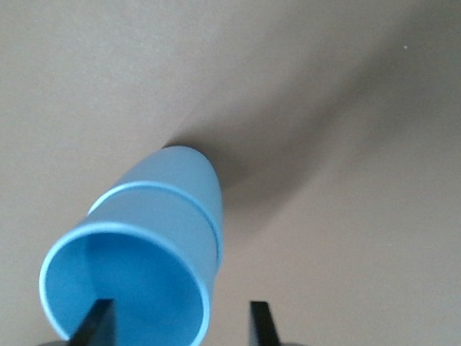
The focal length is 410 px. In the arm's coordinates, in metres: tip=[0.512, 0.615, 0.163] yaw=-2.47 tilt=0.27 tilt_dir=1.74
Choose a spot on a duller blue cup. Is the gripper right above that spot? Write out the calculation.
Duller blue cup: pixel (143, 249)
Spot straight below the gripper: (219, 191)
Gap right in the picture ~ -0.035 m
Gap up in the picture ~ -0.005 m
Picture right, in the arm's axes = (cos(yaw), sin(yaw)) = (cos(-2.47), sin(-2.47)) = (-0.783, -0.622)
Picture up, in the arm's axes = (-sin(yaw), cos(yaw)) = (0.622, -0.783)
Move = gap right * picture right + gap up * picture up = -0.035 * (-0.783, -0.622) + (-0.005) * (0.622, -0.783) = (0.024, 0.026) m
Target = tip + move = (0.512, 0.615) + (0.024, 0.026) = (0.536, 0.641) m
Length of the move = sqrt(0.024**2 + 0.026**2) = 0.035 m
Lined up (within 0.02 m)? 0.035 >= 0.02, so no
